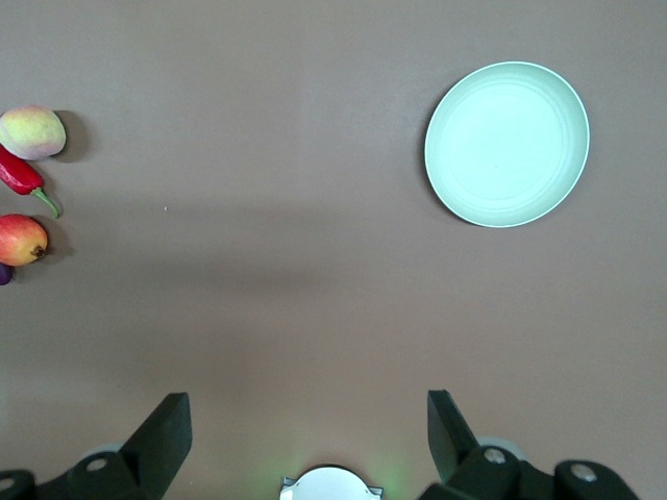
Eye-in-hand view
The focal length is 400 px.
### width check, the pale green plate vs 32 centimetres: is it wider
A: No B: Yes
A

